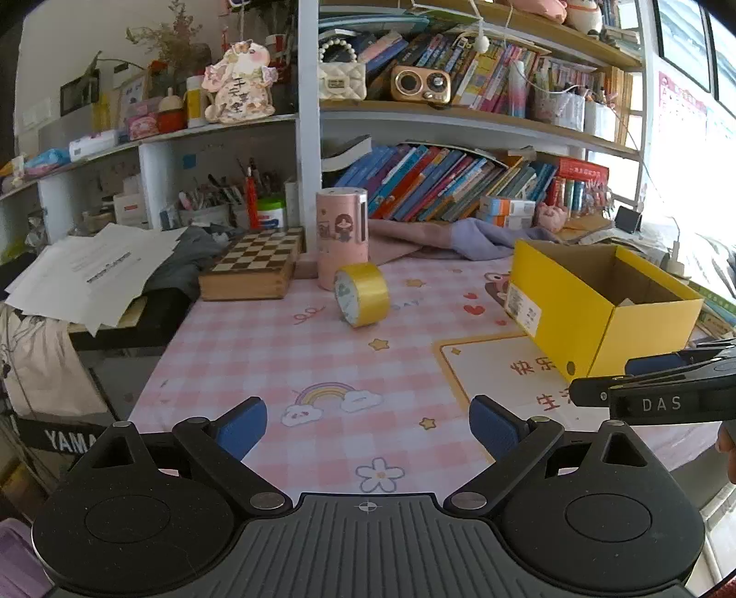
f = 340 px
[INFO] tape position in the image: [361, 295]
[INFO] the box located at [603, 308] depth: 30.1 centimetres
